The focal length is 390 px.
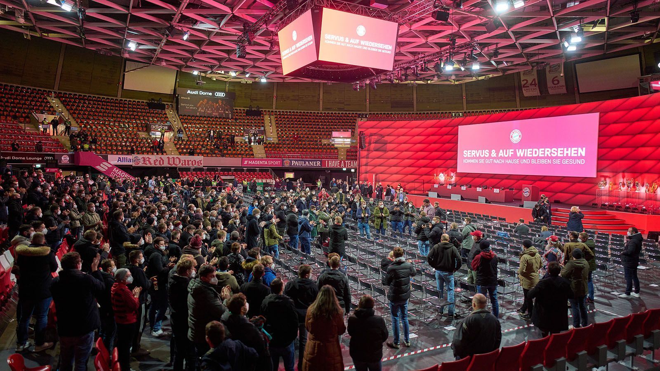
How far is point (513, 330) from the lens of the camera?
623 centimetres

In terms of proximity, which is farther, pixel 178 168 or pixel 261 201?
pixel 178 168

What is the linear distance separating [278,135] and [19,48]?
18191mm

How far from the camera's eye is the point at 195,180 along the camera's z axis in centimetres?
2247

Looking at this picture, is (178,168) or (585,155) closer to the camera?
(585,155)

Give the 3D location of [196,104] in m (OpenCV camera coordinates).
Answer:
(-11.36, -6.84, 33.12)

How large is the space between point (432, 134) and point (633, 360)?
20.9 meters

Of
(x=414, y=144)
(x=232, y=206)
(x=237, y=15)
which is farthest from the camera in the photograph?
(x=414, y=144)

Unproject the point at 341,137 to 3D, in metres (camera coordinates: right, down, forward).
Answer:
(0.96, -4.07, 33.09)

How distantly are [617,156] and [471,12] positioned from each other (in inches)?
346

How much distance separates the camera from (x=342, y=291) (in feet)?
15.9

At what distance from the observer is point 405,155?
2652 cm

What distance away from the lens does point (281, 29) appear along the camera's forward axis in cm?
1659

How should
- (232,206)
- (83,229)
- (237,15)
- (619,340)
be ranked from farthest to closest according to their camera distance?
(237,15) > (232,206) > (83,229) > (619,340)

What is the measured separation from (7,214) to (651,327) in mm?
12392

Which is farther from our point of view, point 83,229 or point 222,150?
point 222,150

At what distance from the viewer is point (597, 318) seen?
6.77 m

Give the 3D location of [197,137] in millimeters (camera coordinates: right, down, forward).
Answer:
(-10382, -3730, 30562)

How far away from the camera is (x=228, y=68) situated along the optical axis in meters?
28.8

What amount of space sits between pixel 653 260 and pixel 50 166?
26431 mm

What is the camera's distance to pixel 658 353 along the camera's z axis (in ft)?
18.2

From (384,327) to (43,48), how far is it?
101 ft

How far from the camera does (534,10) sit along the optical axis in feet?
58.9
